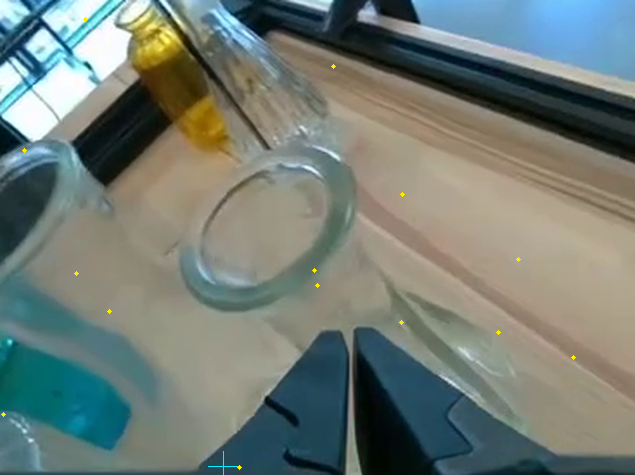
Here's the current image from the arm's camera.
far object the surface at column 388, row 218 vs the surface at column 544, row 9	the surface at column 544, row 9
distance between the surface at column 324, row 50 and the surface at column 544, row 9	1.480 m
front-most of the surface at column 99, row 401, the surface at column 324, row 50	the surface at column 99, row 401
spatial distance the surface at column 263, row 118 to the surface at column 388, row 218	0.091 m
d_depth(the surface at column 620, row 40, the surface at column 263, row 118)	1.148 m
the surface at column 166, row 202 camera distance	0.427 m
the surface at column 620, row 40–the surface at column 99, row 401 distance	1.609 m
